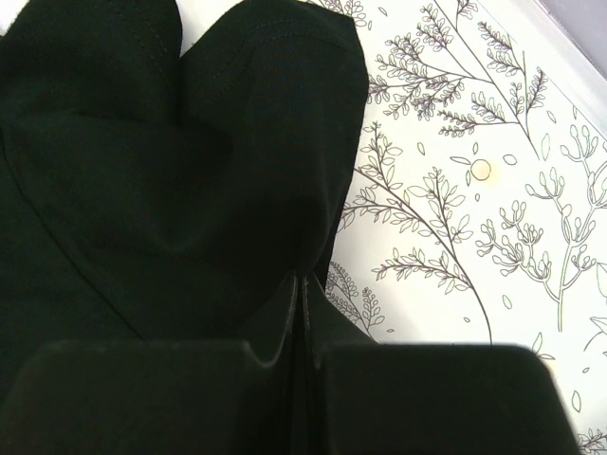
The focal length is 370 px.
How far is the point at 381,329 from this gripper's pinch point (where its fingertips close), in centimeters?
4.2

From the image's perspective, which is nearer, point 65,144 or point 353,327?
point 353,327

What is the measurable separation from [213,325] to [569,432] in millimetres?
125

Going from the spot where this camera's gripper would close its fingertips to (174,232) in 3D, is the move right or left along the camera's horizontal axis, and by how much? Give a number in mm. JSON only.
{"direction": "left", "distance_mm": 45}

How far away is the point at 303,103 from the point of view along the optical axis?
0.131 m

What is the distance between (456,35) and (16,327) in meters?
0.211

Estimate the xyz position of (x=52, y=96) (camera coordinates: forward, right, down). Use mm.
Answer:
(129, -88, -47)

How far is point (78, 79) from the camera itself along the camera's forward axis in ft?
0.419

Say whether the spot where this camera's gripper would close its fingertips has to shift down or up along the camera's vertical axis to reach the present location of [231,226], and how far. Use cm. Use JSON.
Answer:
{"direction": "up", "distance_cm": 2.1}

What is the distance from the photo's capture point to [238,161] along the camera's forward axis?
134mm

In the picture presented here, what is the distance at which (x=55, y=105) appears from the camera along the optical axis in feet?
0.422

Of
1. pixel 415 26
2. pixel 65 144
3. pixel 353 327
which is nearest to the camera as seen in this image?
pixel 353 327

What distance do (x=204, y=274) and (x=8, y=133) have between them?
8.5 centimetres

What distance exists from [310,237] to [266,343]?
0.212 feet

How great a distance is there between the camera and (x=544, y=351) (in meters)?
0.165

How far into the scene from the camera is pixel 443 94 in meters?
0.156

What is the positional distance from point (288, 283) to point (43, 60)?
0.113m

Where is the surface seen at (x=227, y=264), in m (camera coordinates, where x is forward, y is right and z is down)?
(0.137, -0.028, 0.012)

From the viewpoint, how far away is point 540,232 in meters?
0.162

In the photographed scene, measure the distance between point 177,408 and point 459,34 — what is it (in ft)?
0.575

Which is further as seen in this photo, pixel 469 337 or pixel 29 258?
pixel 469 337

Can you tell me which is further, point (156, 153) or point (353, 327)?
point (156, 153)

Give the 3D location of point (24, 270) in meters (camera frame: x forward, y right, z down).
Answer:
(0.138, -0.105, 0.015)

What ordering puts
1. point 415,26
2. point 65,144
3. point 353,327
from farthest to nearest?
point 415,26 > point 65,144 > point 353,327

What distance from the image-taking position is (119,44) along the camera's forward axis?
4.86 inches

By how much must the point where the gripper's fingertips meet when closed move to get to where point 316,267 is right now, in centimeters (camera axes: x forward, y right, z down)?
(0.0, 0.6, -0.5)

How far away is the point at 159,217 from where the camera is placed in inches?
5.12
